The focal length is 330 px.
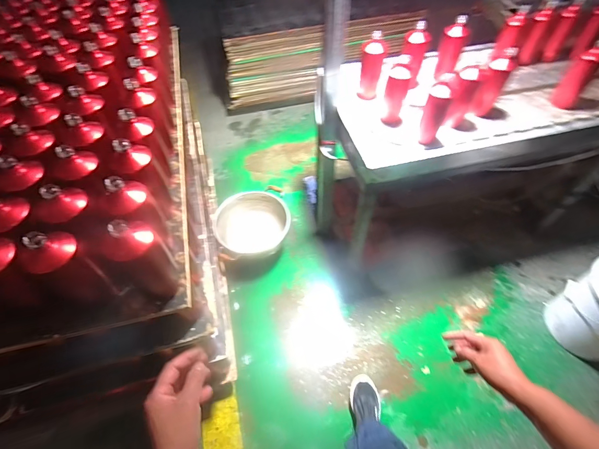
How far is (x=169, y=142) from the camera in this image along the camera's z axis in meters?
0.870

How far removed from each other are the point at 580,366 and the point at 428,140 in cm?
109.1

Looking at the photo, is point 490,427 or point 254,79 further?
point 254,79

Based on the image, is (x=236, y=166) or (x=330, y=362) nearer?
(x=330, y=362)

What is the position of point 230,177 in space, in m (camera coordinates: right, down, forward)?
(-0.397, -0.270, 1.909)

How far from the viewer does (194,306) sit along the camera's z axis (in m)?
0.874

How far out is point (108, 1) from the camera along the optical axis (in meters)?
1.027

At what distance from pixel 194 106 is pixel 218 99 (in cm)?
24.6

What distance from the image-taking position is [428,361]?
129.2cm

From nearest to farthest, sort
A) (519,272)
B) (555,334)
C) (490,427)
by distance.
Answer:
(490,427)
(555,334)
(519,272)

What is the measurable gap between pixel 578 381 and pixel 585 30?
1321mm

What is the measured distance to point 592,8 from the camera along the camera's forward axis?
121.7 centimetres

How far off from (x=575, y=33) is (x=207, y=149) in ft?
5.697

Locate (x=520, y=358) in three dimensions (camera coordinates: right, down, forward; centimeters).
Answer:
(85.8, 52.0, 128.2)

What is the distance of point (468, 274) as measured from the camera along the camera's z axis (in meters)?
1.483

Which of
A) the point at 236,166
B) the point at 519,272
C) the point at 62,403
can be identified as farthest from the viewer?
the point at 236,166

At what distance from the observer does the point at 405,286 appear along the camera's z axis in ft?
4.885

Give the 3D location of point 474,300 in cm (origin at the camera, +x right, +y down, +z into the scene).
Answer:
(75.5, 33.0, 142.7)

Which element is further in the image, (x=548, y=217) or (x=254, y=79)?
(x=254, y=79)

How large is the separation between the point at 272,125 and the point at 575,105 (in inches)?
60.21

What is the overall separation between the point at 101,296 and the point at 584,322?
157.7cm

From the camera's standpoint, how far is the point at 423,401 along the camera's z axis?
48.05 inches

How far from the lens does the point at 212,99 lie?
7.754ft
